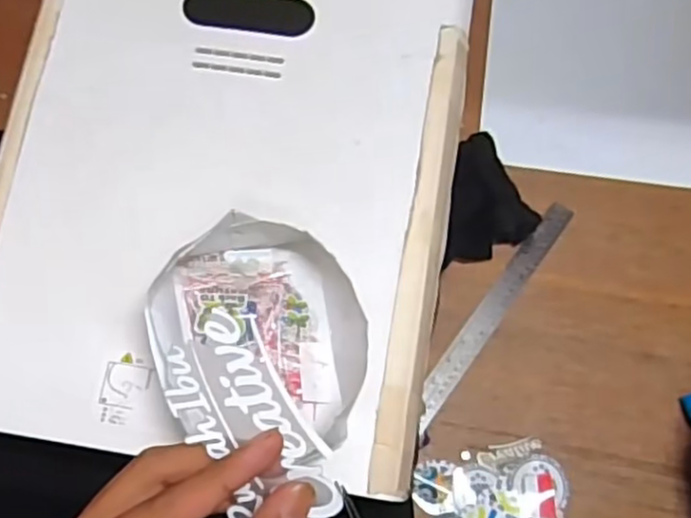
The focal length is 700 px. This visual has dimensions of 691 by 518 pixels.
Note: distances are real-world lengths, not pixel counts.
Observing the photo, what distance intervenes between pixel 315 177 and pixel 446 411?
27.7cm

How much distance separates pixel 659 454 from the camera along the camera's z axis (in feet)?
2.42

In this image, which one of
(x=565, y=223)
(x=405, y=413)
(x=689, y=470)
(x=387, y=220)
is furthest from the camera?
(x=565, y=223)

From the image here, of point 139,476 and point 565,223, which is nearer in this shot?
point 139,476

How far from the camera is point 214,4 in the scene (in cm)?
69.8

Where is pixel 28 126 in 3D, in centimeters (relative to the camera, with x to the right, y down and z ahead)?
(-29.2, -11.9, 64.0)

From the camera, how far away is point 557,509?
69.3 cm

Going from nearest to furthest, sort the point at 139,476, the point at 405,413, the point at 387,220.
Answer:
the point at 139,476
the point at 405,413
the point at 387,220

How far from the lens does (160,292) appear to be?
1.816ft

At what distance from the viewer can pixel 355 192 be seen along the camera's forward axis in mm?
635

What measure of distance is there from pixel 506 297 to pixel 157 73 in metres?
0.42

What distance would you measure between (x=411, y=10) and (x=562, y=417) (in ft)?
1.39

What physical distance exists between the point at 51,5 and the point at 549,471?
668mm

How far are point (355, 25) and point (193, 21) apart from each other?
0.15m

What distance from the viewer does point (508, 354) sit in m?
0.76

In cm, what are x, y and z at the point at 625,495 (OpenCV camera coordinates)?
(27.9, 24.0, 71.5)

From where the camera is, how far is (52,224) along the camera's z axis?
605 millimetres

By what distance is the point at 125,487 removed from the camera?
24.5 centimetres

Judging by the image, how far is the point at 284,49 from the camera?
684 millimetres

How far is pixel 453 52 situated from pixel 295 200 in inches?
8.10

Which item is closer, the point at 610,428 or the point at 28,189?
the point at 28,189

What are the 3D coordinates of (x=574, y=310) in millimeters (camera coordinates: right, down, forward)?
(239, 60, 783)

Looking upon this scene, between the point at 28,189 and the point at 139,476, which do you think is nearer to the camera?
the point at 139,476
